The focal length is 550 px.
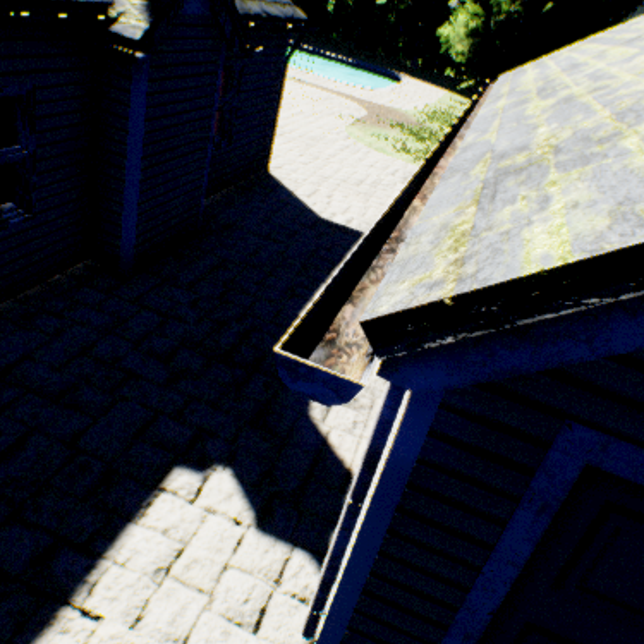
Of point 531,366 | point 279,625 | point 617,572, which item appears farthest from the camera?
point 279,625

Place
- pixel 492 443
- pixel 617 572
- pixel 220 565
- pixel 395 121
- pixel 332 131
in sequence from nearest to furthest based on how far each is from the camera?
pixel 492 443, pixel 617 572, pixel 220 565, pixel 332 131, pixel 395 121

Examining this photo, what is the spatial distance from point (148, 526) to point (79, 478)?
792mm

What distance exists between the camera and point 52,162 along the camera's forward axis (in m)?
6.65

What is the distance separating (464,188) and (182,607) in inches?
146

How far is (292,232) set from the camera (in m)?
10.4

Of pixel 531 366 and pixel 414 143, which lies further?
pixel 414 143

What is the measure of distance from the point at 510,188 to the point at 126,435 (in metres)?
4.62

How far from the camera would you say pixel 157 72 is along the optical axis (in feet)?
22.3

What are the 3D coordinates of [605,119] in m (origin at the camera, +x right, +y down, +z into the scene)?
(1.49, -1.06, 2.69)

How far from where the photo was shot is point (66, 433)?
5.50 m

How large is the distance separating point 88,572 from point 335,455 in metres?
2.47

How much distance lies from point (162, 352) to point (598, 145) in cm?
555

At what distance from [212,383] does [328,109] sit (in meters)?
17.0

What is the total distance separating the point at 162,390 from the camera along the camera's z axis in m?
6.23

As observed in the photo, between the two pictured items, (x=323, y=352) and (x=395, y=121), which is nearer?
(x=323, y=352)

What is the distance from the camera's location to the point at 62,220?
7.24m

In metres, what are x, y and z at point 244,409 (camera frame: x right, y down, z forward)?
(-0.83, 0.93, 6.26)

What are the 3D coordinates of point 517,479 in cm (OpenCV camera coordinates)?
(87, 68, 244)

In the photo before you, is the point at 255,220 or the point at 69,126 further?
the point at 255,220

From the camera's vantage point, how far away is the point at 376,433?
10.8 feet

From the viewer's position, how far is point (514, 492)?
247 cm

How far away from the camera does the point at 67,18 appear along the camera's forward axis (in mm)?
5387
